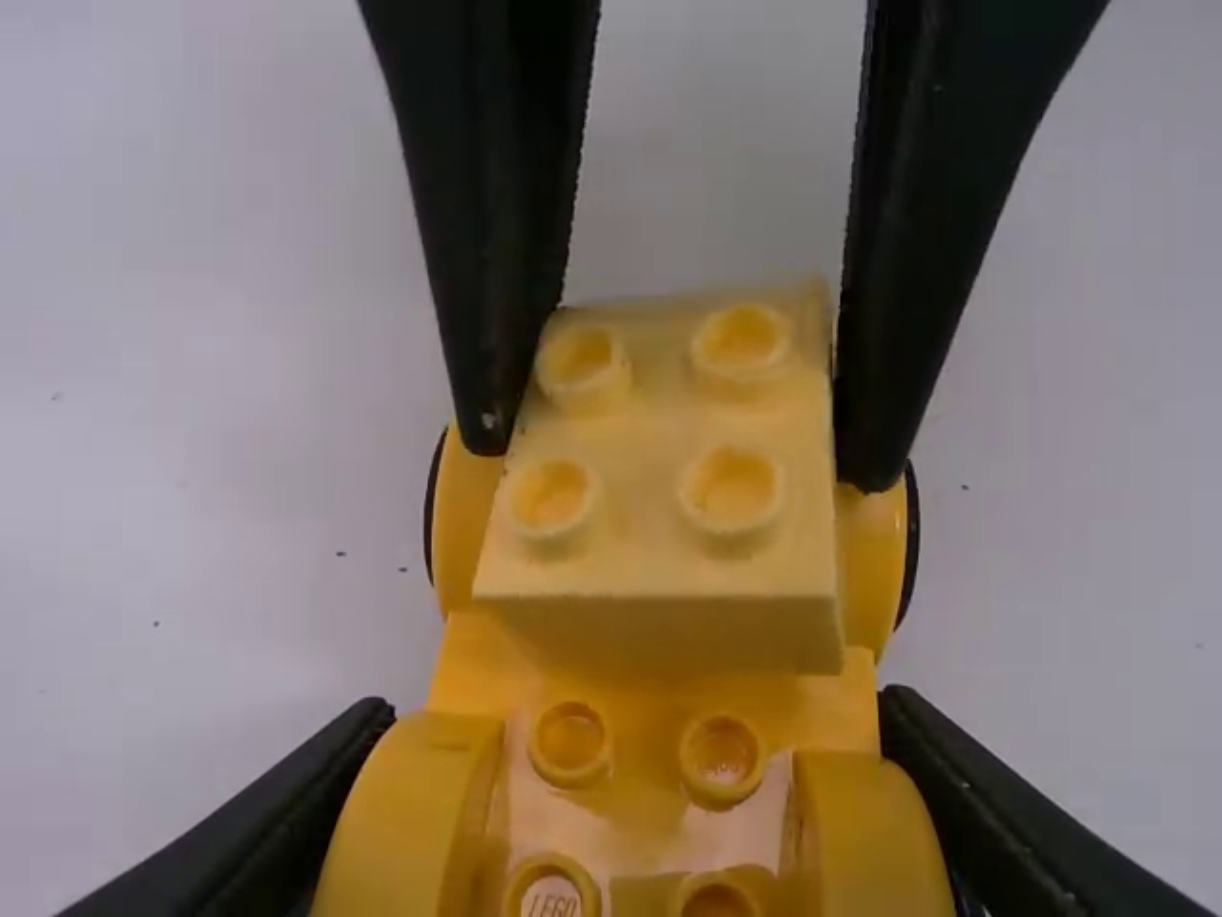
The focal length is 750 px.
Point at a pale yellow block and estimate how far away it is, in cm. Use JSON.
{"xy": [659, 539], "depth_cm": 6.8}
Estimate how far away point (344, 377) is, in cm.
14.0
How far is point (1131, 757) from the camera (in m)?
0.100
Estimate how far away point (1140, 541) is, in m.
0.116
